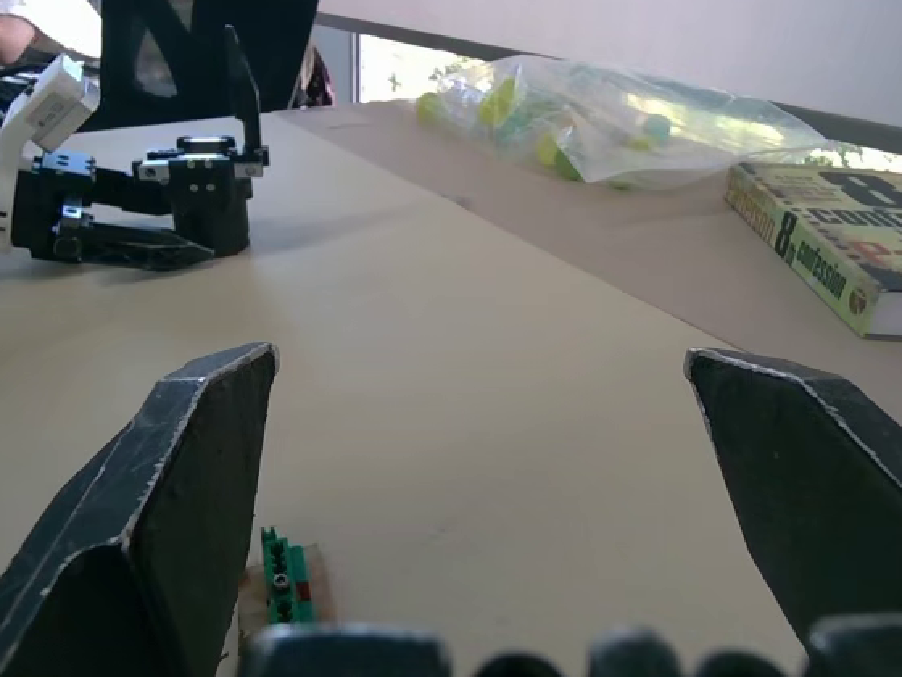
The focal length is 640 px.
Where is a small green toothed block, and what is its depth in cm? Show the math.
Pixel: (285, 564)
Edges: (266, 578), (308, 573)
Size in pixels = √((308 - 266)² + (578 - 573)²) = 42 px
Physical size ≈ 1.3 cm
Depth = focal length × physical size / size in pixels = 640 × 1.3 / 42 = 19.8 cm
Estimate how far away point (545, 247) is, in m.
0.456
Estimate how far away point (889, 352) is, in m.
0.352
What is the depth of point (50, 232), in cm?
36.8
